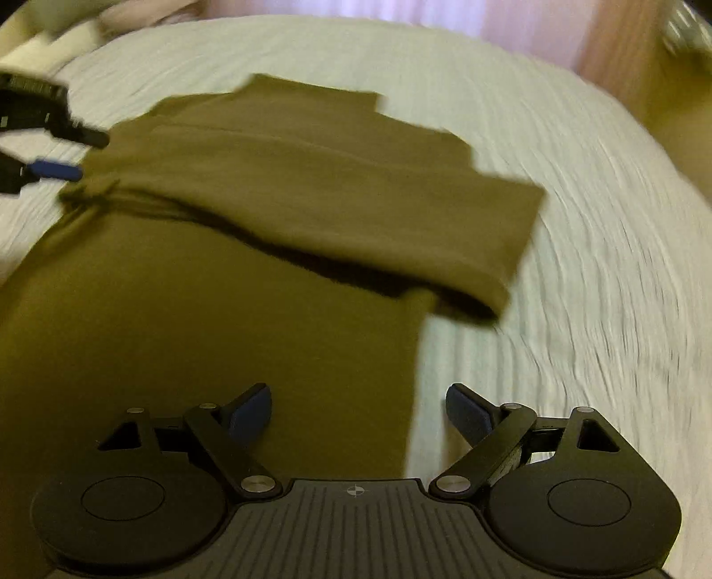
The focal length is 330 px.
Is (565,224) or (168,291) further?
(565,224)

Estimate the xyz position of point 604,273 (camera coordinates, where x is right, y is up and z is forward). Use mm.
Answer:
(204, 27, 201)

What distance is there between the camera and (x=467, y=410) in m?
0.108

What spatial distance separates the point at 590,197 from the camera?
0.256 metres

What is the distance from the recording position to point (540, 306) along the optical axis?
0.609 ft

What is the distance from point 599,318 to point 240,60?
563 millimetres

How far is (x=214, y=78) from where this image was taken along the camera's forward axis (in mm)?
353

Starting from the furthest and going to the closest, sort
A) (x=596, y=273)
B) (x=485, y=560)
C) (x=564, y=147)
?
1. (x=564, y=147)
2. (x=596, y=273)
3. (x=485, y=560)

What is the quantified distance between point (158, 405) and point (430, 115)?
13.91 inches

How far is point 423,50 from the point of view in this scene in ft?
1.609

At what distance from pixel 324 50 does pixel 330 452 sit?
57.2cm

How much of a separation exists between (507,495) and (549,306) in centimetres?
17.1

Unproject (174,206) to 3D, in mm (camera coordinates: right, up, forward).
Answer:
(-122, 73, 213)

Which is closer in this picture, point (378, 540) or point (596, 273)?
point (378, 540)

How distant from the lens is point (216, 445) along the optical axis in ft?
0.239

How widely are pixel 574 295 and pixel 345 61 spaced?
0.442 m

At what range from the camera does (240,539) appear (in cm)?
4.3

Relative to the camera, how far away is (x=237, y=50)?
437mm

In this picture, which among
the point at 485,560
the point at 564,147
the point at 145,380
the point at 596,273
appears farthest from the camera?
the point at 564,147

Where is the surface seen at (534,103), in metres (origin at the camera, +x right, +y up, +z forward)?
(0.314, 0.335, 0.404)

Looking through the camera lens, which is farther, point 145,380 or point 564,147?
point 564,147

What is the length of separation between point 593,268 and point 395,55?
472 mm

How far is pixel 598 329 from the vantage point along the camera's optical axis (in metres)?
0.175
